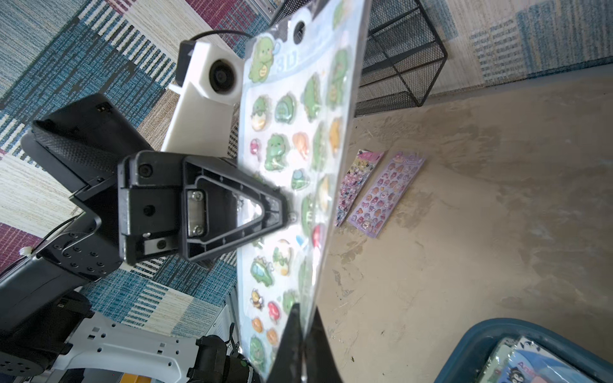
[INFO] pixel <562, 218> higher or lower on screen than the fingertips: Higher
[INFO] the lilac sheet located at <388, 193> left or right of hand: Right
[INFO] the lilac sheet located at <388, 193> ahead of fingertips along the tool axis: 36.6 cm
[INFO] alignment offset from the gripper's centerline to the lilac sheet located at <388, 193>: 18.8 cm to the right; 13.4 cm down
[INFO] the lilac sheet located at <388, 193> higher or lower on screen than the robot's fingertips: Higher
